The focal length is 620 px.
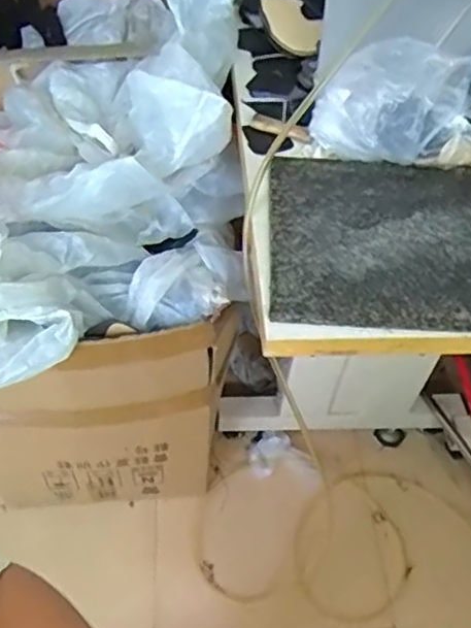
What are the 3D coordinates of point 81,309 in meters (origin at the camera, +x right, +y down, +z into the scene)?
(-0.250, -0.007, 1.005)

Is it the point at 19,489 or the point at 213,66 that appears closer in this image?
the point at 213,66

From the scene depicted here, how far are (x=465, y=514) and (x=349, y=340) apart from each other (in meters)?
0.890

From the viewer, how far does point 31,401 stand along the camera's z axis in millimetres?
1068

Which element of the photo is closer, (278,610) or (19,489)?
(278,610)

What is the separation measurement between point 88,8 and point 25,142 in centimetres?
83.8

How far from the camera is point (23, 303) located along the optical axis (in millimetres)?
905

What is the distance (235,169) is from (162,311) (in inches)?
13.33

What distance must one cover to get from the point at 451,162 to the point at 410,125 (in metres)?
0.105

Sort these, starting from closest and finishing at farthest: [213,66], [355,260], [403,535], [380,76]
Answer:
[355,260] < [380,76] < [213,66] < [403,535]

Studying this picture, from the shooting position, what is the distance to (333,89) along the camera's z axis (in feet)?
3.139

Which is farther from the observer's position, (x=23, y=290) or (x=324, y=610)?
(x=324, y=610)

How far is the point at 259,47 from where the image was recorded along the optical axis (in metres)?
1.207

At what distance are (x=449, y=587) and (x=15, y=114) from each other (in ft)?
4.257

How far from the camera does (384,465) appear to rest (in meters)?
1.508

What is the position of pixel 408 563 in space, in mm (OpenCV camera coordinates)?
(372, 538, 1352)

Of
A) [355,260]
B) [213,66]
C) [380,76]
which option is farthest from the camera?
[213,66]

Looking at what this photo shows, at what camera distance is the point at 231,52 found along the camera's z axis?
1179 mm

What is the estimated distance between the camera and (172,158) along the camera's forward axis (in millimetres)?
1087

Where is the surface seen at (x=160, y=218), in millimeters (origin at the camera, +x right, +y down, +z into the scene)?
(-140, -177, 1153)

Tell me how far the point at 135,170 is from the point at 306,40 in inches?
17.49

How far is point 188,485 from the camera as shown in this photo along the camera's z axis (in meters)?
1.376

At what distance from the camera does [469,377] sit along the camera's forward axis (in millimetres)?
1441
